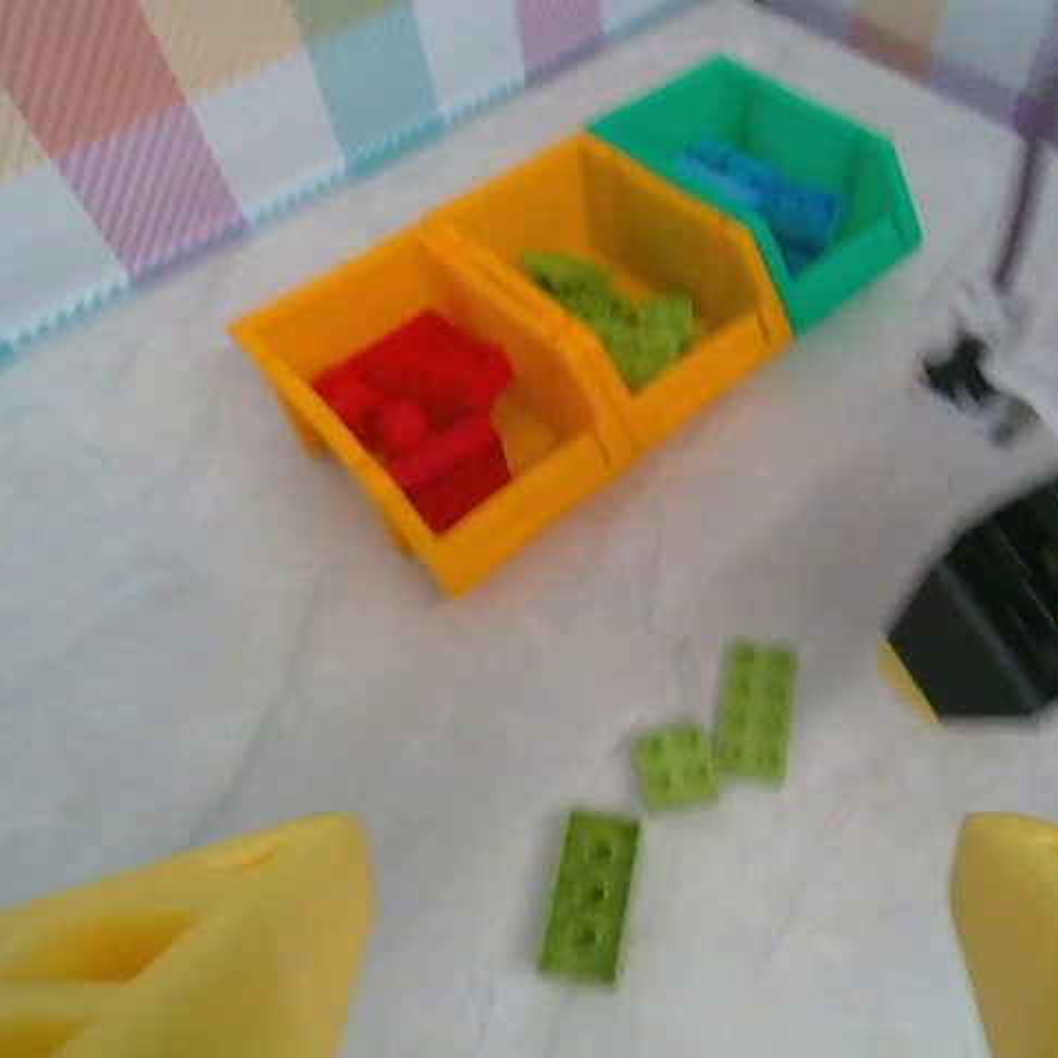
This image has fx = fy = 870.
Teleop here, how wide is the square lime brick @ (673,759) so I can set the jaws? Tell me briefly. The span of the square lime brick @ (673,759) from edge to edge is 3.1 cm.
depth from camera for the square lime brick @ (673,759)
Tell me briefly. Seen from the camera, the square lime brick @ (673,759) lies at a depth of 37.2 cm.
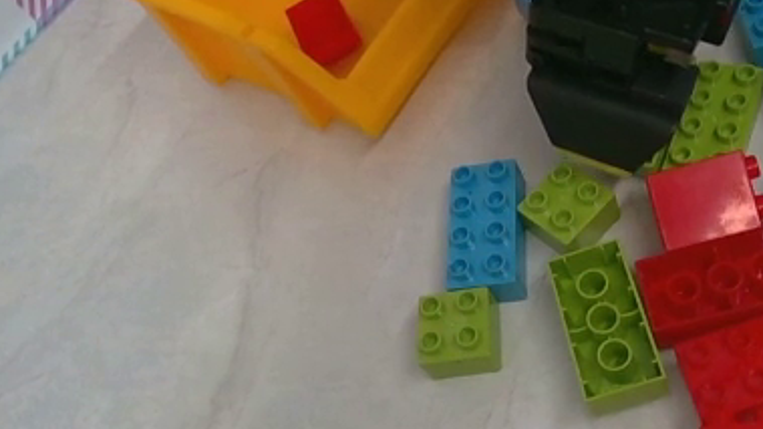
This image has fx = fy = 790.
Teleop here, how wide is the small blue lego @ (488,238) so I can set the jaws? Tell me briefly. The span of the small blue lego @ (488,238) from edge to edge is 3.3 cm.
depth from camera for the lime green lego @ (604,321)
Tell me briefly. Seen from the camera, the lime green lego @ (604,321) lies at a depth of 32.1 cm.
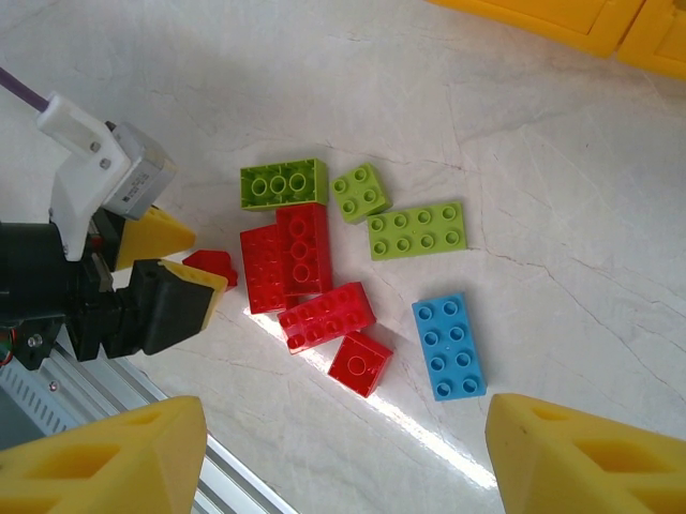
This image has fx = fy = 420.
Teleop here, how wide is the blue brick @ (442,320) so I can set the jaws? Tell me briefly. The span of the blue brick @ (442,320) from edge to edge is 3.0 cm.
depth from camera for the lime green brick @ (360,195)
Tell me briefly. Seen from the camera, the lime green brick @ (360,195) lies at a depth of 28.5 cm.
